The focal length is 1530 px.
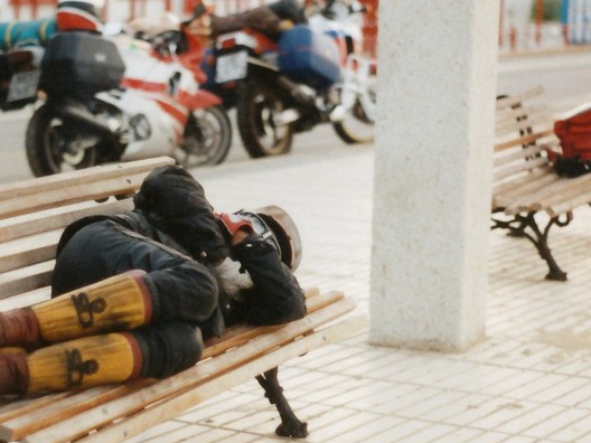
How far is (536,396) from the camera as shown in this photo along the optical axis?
6075 millimetres

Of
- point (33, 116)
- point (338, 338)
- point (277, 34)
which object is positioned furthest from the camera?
point (277, 34)

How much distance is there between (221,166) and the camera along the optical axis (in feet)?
45.8

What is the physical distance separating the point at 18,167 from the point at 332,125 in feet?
11.7

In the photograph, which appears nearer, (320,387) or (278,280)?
(278,280)

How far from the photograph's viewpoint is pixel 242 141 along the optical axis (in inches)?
584

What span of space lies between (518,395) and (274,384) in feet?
4.00

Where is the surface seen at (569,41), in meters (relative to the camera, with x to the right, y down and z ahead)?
(7.15, -4.70, 40.58)

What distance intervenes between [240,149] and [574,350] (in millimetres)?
9173

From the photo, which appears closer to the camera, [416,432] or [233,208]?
[416,432]

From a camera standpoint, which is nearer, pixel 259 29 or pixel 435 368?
pixel 435 368

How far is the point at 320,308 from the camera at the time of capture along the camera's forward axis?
562 centimetres

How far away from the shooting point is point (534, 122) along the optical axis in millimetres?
9759

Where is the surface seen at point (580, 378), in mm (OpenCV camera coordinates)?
(1172, 648, 6356)

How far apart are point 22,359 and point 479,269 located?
9.96ft

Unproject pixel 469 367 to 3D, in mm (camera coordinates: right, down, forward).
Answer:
(737, 620, 6524)

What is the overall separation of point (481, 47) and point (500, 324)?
1.41 m

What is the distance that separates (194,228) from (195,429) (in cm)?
92

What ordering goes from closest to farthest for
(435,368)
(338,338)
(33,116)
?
(338,338)
(435,368)
(33,116)

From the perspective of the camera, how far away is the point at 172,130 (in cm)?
1305

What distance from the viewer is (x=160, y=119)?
1285cm

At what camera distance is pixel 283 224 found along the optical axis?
5.53 m

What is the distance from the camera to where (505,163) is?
9.14 metres
